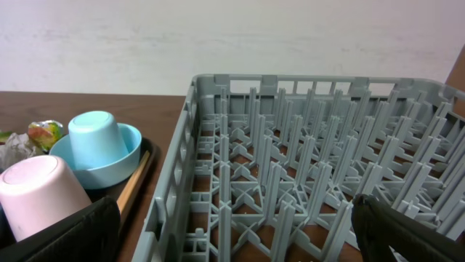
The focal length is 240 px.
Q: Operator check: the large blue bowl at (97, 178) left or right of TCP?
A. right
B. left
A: B
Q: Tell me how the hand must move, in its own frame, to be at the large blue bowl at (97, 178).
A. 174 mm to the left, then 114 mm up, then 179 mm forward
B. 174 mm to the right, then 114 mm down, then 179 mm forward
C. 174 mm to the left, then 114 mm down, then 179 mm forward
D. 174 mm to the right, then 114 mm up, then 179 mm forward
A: C
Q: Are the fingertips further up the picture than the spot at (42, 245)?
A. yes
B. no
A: A
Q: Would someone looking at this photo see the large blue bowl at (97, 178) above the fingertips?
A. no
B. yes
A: B
